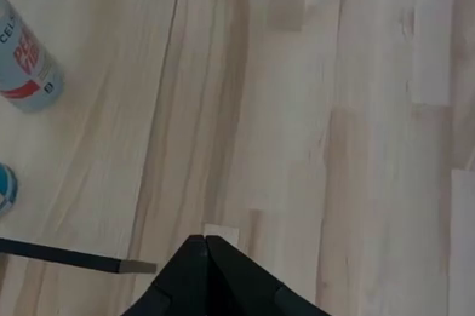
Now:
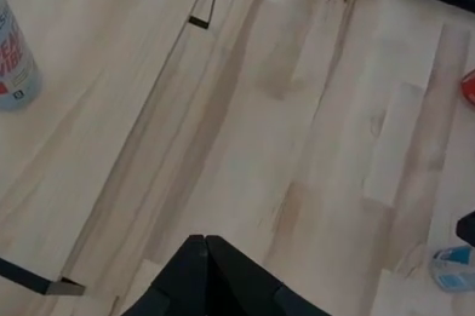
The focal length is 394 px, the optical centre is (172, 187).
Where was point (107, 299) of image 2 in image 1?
hidden
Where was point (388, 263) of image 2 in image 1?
[457, 162]
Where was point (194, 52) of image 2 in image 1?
[197, 10]
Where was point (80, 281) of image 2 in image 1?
[149, 260]
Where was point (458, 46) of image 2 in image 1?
out of view
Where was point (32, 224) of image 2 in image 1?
[90, 214]
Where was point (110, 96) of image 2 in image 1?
[128, 74]
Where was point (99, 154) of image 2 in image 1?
[133, 132]
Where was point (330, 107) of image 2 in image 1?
[352, 21]
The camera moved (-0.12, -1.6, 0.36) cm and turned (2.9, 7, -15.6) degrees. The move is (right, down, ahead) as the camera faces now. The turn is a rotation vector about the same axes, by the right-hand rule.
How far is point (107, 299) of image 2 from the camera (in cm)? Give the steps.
In image 1: hidden, so can't triangulate
Estimated depth: about 45.1 cm
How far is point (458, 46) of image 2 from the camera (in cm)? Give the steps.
In image 1: out of view, so can't triangulate
Estimated depth: about 58.3 cm
